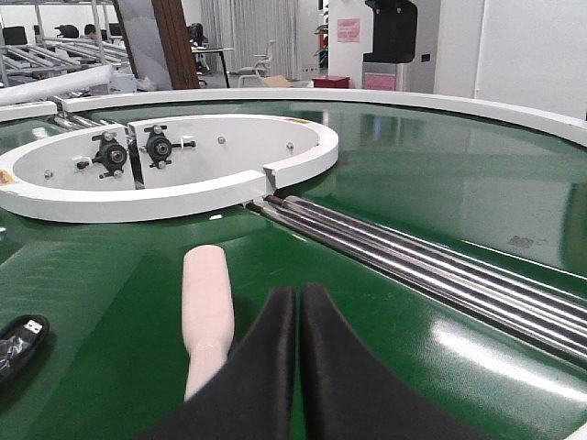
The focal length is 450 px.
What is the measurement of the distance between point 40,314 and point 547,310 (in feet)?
1.549

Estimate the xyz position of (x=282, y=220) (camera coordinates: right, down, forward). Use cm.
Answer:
(-1.7, 2.2, 63.2)

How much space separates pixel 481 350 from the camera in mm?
368

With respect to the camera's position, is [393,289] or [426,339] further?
[393,289]

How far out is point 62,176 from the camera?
94.2 centimetres

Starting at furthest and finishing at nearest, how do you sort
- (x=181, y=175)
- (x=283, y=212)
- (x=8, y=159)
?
(x=181, y=175)
(x=8, y=159)
(x=283, y=212)

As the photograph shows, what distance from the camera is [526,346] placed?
37.1 cm

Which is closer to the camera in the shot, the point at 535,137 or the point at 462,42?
the point at 535,137

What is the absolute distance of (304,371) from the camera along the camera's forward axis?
103mm

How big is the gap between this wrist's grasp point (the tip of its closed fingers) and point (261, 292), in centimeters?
34.4

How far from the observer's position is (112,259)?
531mm

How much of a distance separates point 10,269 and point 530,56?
3.485 m

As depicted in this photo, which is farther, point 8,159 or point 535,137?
point 535,137

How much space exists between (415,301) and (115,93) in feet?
6.148

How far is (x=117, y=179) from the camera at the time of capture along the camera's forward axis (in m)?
1.069

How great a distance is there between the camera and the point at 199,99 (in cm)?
168.5

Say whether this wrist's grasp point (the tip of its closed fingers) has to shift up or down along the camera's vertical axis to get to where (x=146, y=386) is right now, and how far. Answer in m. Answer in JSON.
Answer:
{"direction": "down", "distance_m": 0.107}

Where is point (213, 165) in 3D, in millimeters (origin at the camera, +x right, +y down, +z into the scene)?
(-210, -102, 1172)

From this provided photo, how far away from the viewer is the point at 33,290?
18.70 inches

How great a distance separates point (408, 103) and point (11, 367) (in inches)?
52.33

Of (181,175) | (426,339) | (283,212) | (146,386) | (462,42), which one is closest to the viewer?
(146,386)

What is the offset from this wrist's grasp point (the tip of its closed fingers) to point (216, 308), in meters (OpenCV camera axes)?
(-0.057, 0.046, 0.211)

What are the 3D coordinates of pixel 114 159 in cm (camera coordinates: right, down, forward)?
(-41.0, -10.4, 103.6)

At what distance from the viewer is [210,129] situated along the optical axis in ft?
3.805

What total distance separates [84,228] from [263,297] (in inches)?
11.90

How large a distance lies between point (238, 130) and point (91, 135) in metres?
0.340

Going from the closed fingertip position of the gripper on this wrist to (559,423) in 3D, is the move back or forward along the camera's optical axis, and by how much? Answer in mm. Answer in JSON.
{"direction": "forward", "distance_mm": 178}
